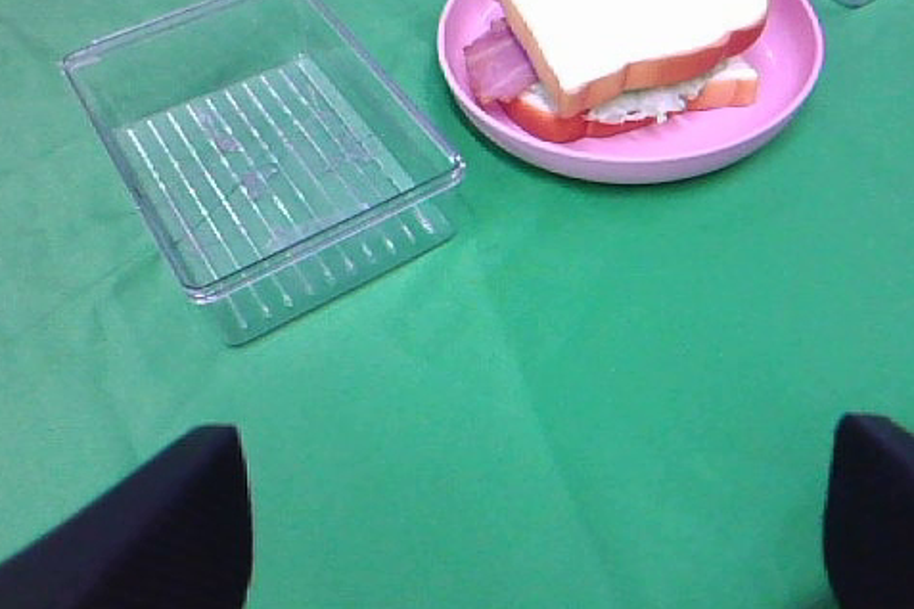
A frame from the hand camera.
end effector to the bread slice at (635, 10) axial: 40.7 centimetres
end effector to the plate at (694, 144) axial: 38.1 centimetres
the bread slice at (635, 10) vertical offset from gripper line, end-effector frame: up 0.7 centimetres
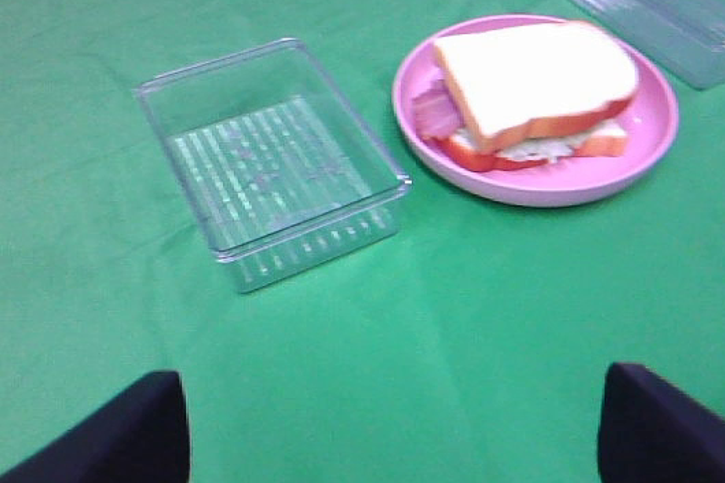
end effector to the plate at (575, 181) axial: 36.9 centimetres
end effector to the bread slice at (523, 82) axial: 39.7 centimetres
